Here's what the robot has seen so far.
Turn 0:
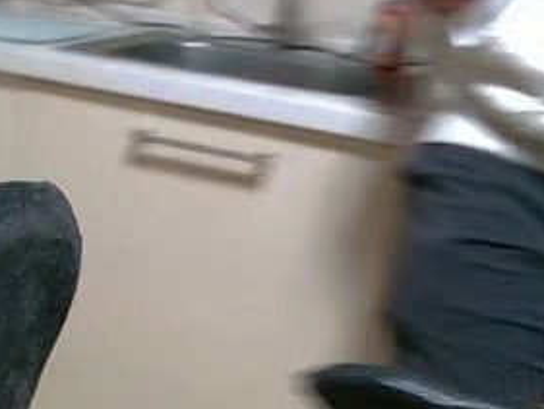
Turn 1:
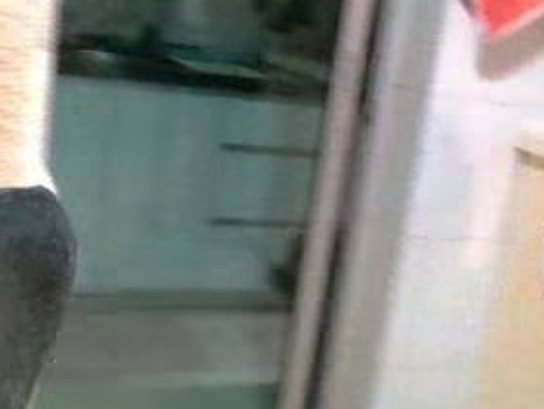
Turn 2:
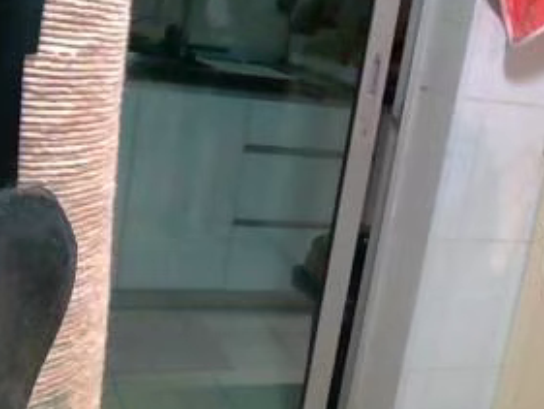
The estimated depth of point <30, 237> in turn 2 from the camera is 0.087 meters.
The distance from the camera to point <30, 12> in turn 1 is 0.161 meters.
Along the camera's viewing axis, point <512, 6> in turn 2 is 1.226 meters out.
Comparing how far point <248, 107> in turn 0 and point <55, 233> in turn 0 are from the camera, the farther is point <248, 107> in turn 0.
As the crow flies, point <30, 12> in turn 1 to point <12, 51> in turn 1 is 0.010 meters.
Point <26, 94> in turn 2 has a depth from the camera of 0.145 meters.
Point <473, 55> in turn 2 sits 1.250 meters from the camera.
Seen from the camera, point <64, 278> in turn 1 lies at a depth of 0.099 meters.
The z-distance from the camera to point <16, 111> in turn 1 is 0.162 meters.
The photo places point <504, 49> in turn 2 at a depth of 1.262 meters.
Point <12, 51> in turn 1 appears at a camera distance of 0.156 meters.
